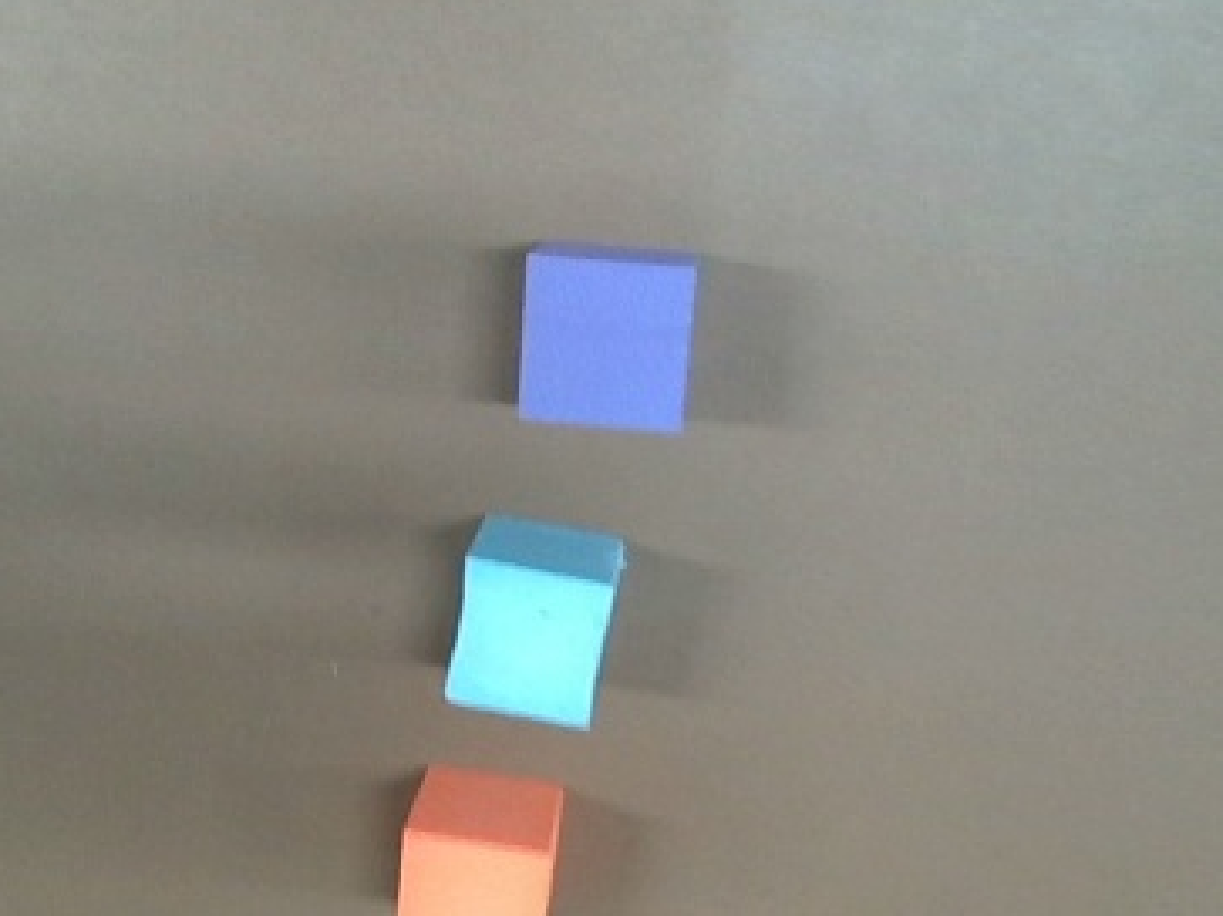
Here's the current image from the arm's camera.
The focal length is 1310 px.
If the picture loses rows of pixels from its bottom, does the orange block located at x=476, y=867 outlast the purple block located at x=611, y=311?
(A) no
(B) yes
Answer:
(A) no
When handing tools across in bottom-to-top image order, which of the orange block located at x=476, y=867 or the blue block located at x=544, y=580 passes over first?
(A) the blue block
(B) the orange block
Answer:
(B) the orange block
